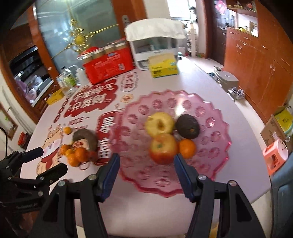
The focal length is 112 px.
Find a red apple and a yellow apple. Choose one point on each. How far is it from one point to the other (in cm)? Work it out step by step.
Red apple: pixel (162, 148), depth ≈ 21.4 cm
Yellow apple: pixel (159, 124), depth ≈ 26.1 cm
Gap across the image ≈ 4.7 cm
Depth gap = 26.1 − 21.4 = 4.7 cm
Total distance = √(gap across the image² + depth gap²) = √(4.7² + 4.7²) = 6.6 cm
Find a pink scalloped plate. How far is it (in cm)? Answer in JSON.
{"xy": [217, 117], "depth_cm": 23.0}
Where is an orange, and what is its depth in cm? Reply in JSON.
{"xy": [186, 148], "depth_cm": 22.4}
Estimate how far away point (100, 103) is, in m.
0.46
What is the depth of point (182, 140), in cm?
23.7
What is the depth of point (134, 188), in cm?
22.7
